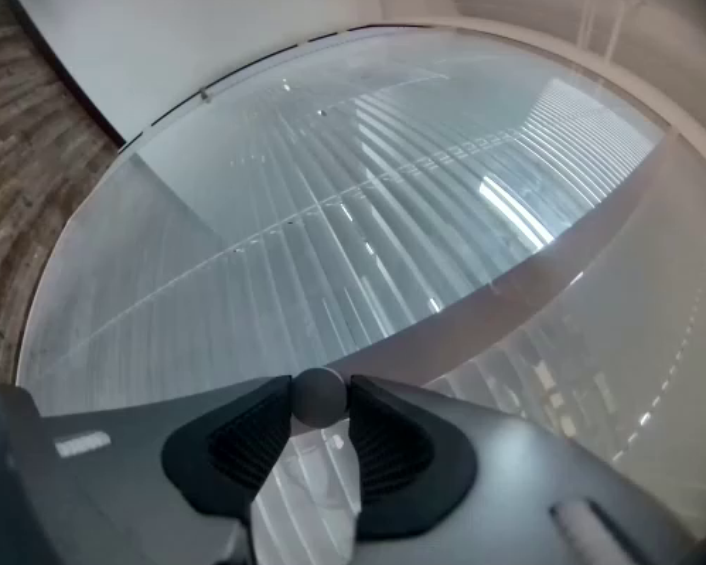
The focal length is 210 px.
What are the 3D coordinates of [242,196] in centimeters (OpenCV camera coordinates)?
(-14.9, -11.9, 25.6)

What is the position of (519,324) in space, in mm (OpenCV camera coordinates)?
(105, 27, 119)

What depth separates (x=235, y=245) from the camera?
0.707 feet

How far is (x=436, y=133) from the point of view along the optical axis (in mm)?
260

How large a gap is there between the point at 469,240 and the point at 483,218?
0.032 meters

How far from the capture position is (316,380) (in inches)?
4.46

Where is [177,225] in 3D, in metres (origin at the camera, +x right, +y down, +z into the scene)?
(-0.261, -0.084, 0.251)

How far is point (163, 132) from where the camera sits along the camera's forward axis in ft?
1.831

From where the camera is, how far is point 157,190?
325 mm

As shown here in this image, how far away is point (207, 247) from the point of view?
0.724 feet

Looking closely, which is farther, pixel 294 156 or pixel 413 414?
pixel 294 156

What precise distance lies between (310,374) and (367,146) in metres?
0.286

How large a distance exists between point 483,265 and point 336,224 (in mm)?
140

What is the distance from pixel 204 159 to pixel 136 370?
40.9 cm

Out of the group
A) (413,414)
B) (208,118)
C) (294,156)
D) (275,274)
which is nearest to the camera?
(413,414)

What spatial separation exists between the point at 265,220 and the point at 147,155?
755mm

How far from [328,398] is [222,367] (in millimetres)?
107

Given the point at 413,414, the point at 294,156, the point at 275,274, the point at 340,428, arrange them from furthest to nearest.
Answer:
1. the point at 294,156
2. the point at 275,274
3. the point at 340,428
4. the point at 413,414

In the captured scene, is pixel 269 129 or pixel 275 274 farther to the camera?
pixel 269 129

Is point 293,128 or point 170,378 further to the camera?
point 293,128

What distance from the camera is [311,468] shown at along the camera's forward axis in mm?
124

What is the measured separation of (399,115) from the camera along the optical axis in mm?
295

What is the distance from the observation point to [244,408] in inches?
2.64
